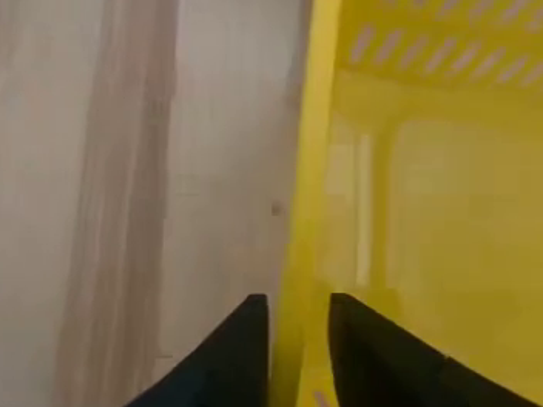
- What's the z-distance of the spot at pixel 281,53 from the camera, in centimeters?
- Depth: 15.5 centimeters.
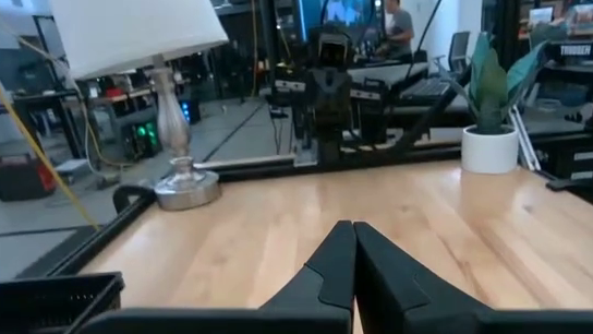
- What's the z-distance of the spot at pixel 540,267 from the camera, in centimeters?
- Depth: 35.5 centimeters.
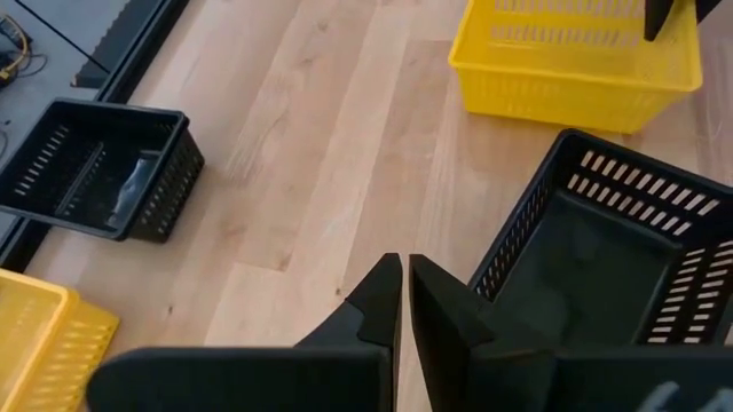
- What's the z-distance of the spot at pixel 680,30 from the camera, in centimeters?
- Depth: 25.3 centimeters.
